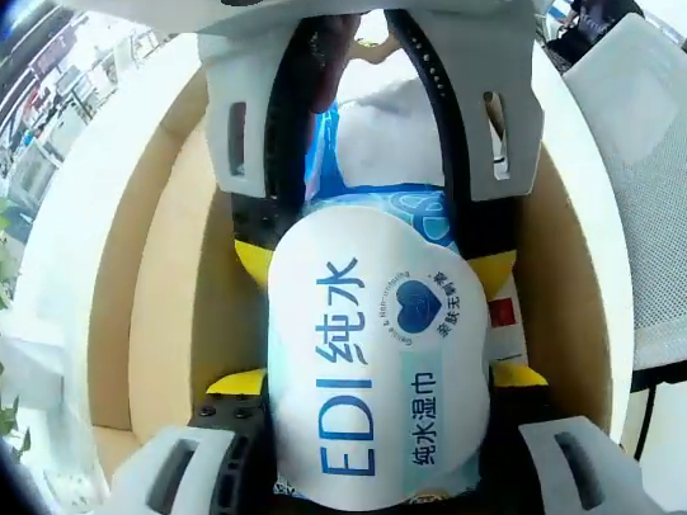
**Tell me how far it is between the surface at x=323, y=335 and the surface at x=354, y=274. (Unit: metres)**
It's about 0.023 m.

**Find the distance between the surface at x=516, y=280 and the camera. (Unit: metres)**
0.135 m from the camera.

**Depth estimate for the surface at x=570, y=383, please. (Unit: metres)**
0.078 m from the camera.

**how far away is the surface at x=323, y=335 from the camera in this shot
(Unit: metres)**
Looks like 0.084 m.

